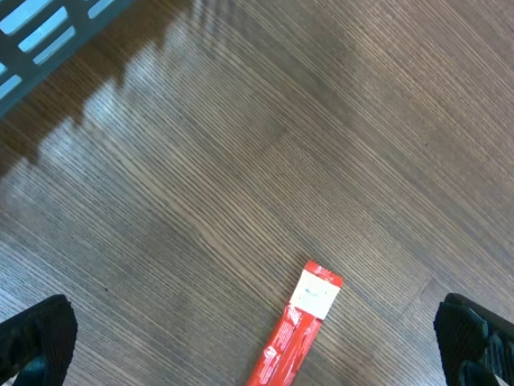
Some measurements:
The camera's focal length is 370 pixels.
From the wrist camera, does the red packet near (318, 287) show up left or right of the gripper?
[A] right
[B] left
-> A
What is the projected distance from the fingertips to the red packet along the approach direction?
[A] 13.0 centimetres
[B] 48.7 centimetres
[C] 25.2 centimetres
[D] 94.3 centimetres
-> A
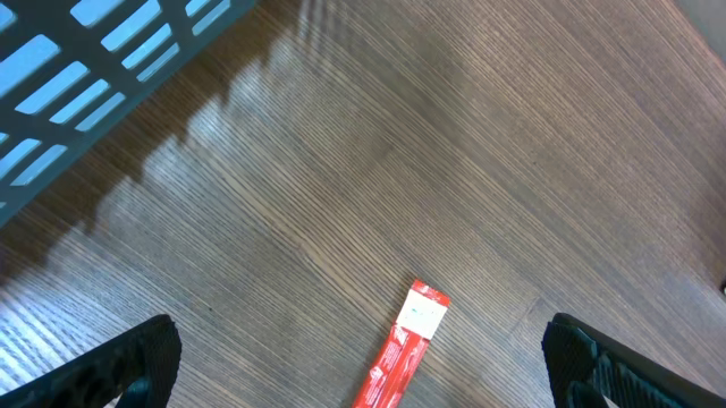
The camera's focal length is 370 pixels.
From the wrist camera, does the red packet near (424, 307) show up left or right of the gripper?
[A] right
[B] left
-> A
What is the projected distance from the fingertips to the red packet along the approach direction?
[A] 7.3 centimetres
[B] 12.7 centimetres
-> B
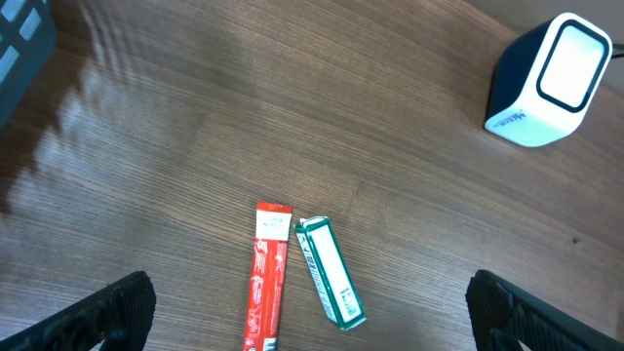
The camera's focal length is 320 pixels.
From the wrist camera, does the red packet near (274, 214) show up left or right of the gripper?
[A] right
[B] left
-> B
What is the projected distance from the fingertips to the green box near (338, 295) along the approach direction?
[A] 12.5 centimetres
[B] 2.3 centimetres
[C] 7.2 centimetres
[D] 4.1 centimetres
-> A
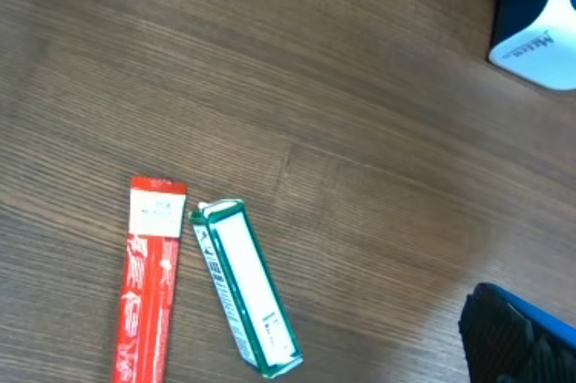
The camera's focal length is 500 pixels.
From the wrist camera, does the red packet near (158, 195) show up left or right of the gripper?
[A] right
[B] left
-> B
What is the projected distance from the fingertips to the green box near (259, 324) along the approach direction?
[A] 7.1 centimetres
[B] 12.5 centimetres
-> B
